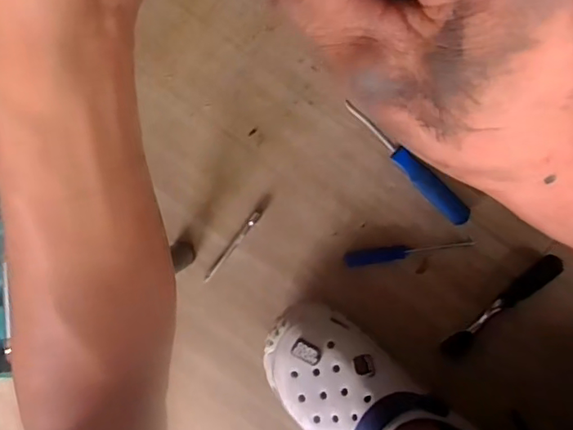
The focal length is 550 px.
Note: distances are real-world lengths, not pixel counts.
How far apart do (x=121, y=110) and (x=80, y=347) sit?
0.119m

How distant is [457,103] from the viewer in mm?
138

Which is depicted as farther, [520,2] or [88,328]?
[88,328]

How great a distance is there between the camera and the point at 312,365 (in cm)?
54.1

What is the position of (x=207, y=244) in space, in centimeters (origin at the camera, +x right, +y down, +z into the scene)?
(-8.8, 3.2, 60.9)

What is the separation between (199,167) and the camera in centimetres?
59.6

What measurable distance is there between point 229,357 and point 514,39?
539mm

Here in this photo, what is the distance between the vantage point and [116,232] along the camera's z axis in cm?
23.8

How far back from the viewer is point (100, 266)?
24.4cm

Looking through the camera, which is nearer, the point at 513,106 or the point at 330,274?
the point at 513,106

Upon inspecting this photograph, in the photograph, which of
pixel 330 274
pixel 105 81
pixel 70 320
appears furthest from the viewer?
pixel 330 274

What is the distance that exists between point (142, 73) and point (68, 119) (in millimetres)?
404

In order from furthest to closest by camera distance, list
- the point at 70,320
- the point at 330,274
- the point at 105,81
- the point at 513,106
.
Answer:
the point at 330,274, the point at 70,320, the point at 105,81, the point at 513,106

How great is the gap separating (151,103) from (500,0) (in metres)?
0.507

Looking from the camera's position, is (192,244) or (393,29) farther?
(192,244)

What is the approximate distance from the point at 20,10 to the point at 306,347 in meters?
0.436

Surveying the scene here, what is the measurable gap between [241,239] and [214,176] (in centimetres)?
7.4

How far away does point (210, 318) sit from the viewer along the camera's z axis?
0.604 meters

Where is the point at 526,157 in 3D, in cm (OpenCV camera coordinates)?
(6.5, -1.6, 15.0)

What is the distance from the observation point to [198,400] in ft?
1.993

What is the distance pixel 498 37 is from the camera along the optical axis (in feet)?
0.399

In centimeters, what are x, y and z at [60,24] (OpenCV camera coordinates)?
(-6.8, -5.8, 16.6)

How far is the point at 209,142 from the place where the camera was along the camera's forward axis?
58.8cm
